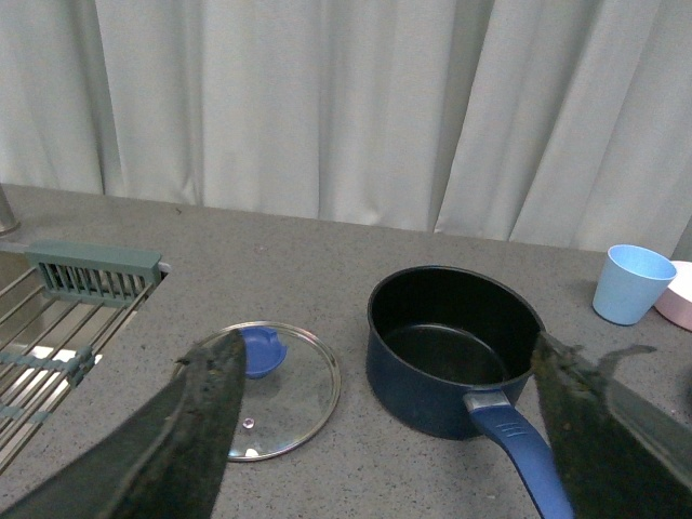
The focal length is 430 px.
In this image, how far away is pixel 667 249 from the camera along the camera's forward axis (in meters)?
0.686

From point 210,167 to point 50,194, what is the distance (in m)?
0.311

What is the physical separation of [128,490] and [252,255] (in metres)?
0.590

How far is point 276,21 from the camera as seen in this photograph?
1.877 feet

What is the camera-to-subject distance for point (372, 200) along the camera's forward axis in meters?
0.713

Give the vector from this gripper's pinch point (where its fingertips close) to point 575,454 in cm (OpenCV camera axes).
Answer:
(3.4, 1.8, -2.0)

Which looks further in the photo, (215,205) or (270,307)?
(215,205)

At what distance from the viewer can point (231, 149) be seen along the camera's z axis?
27.30 inches

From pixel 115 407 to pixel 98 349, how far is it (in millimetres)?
134

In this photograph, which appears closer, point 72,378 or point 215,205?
point 72,378

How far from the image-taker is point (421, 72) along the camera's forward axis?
0.576 metres

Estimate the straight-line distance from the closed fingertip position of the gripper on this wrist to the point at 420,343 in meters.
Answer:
0.400

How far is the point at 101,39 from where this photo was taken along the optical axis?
2.085 feet

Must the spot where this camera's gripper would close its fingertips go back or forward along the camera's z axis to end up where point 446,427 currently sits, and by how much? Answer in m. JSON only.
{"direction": "forward", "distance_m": 0.275}

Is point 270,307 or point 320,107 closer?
point 270,307

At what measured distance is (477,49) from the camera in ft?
1.882

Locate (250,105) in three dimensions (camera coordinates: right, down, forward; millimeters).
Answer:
(-143, -242, 647)

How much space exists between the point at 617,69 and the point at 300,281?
0.496 meters

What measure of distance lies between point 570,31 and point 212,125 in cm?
52.2

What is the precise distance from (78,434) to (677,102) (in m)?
0.798

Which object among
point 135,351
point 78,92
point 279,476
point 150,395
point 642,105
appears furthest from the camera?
point 78,92

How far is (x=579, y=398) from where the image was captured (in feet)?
0.264

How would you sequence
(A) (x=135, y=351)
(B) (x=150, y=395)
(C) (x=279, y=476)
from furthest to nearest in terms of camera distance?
(A) (x=135, y=351), (B) (x=150, y=395), (C) (x=279, y=476)

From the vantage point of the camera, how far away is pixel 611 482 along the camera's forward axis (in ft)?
0.240

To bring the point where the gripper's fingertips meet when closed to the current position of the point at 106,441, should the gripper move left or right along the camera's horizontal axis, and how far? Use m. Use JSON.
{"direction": "left", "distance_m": 0.046}

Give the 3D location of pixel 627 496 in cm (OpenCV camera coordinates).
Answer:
(4.6, 3.8, 7.0)

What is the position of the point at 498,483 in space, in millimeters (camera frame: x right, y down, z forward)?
(129, 183, 360)
